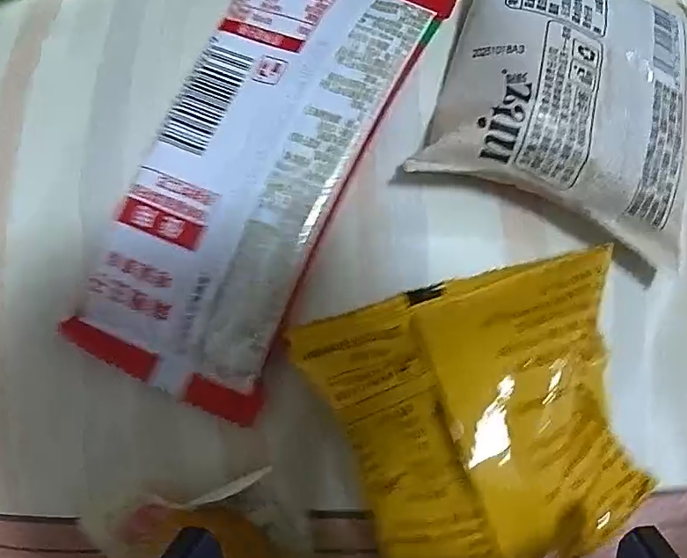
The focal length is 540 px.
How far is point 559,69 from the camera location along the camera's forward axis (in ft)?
0.472

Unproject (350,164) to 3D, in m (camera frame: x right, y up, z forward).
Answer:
(0.001, 0.032, 0.149)

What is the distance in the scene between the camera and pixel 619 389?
140 millimetres

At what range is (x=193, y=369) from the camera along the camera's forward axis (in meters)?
0.145

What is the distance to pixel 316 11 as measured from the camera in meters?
0.157

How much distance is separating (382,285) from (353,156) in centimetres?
3.8

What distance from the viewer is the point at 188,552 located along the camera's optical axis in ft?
0.295

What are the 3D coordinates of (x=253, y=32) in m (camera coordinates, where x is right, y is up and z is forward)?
(-0.030, 0.079, 0.156)

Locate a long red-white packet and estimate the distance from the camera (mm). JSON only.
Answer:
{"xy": [255, 168], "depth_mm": 149}

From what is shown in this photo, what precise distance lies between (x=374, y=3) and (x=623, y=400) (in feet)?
0.478

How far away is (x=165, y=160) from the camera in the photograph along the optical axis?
150 mm

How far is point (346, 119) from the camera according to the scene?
0.152m

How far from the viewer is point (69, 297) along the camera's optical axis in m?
0.146

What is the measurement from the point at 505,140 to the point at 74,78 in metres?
0.136

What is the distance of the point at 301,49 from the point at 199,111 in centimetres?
3.5

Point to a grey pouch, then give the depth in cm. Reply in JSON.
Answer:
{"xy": [579, 106], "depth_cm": 14.2}

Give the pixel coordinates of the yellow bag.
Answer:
(474, 422)
